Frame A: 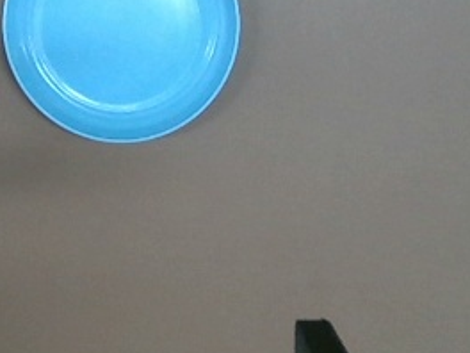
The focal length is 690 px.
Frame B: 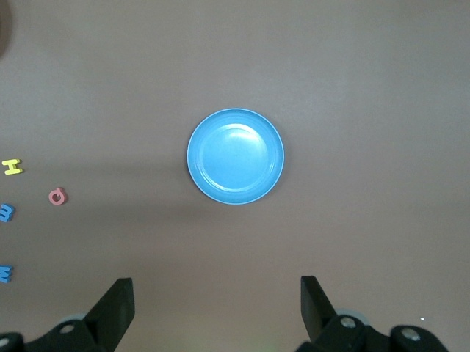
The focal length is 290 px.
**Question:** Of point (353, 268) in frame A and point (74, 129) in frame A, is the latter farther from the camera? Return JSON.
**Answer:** {"value": false}

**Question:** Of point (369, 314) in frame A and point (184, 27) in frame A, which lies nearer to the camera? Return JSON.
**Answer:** {"value": "point (184, 27) in frame A"}

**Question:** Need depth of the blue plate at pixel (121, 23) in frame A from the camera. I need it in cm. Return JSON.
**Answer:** {"value_cm": 57.4}

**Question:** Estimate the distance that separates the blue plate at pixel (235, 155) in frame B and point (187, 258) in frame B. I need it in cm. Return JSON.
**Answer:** {"value_cm": 25.3}

